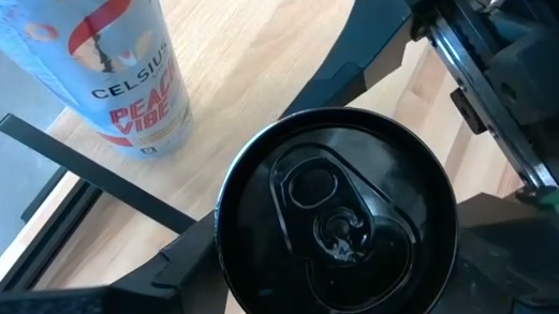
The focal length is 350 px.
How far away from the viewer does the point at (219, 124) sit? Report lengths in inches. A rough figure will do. I'd estimate 10 in.
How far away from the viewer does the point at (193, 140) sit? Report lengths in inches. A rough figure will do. I'd estimate 9 in.
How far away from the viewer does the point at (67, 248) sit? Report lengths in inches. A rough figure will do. I'd estimate 14 in.
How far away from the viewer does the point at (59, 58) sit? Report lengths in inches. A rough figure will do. I'd estimate 5 in.
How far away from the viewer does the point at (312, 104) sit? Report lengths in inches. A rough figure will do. I'd estimate 5 in.
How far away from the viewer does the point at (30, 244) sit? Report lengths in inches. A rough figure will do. I'd estimate 13 in.
